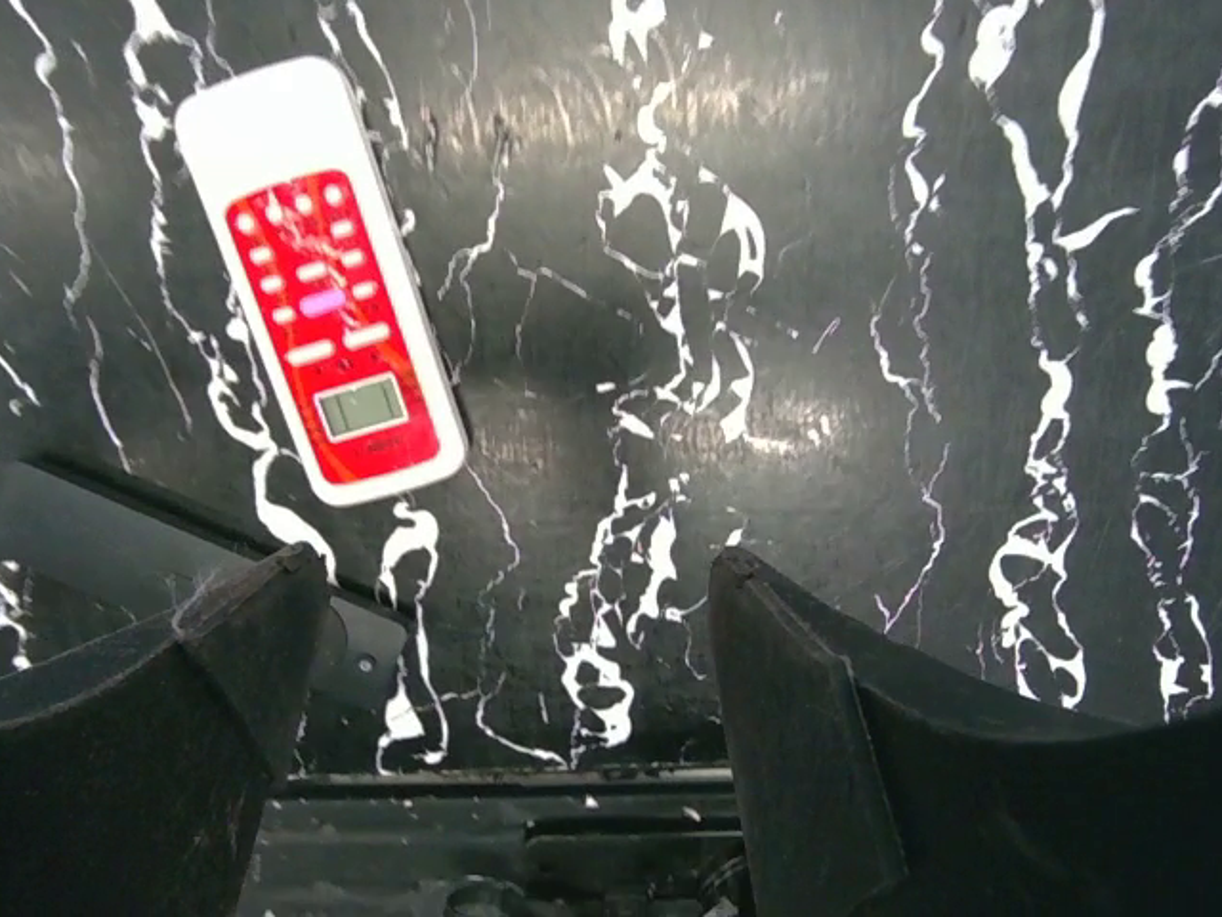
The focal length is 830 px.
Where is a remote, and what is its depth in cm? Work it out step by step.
Location: (268, 128)
Endpoints: (250, 71), (392, 495)
Size in pixels = √((392 − 250)² + (495 − 71)²) = 447 px
Physical size ≈ 13.5 cm
Distance = focal length × physical size ÷ size in pixels = 830 × 13.5 ÷ 447 = 25.1 cm
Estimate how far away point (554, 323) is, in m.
0.27
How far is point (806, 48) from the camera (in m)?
0.25
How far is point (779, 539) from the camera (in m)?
0.29
